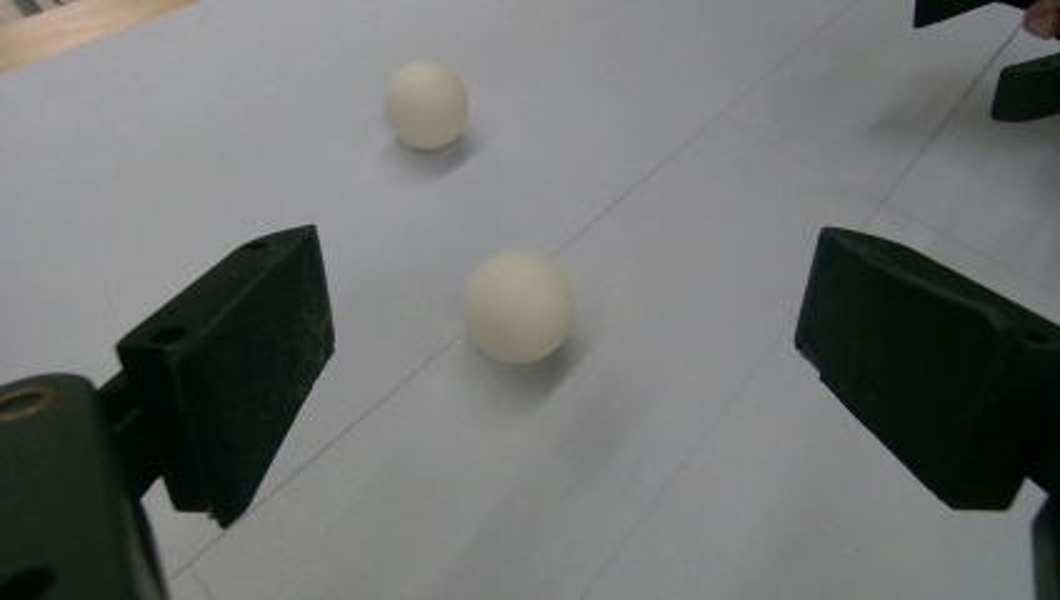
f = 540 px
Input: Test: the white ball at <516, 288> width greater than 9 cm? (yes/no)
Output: No.
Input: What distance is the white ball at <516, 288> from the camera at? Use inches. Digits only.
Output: 7.1
